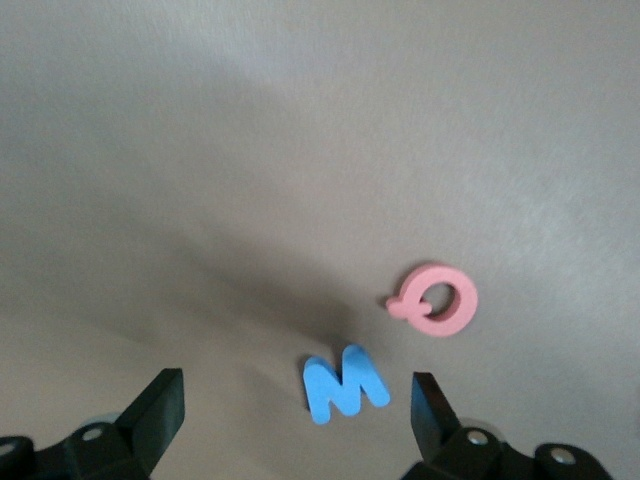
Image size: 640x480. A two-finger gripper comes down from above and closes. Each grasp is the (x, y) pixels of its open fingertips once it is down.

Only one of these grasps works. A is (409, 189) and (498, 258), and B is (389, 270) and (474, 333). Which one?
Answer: B

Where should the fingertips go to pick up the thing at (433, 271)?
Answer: [[379, 336], [488, 263]]

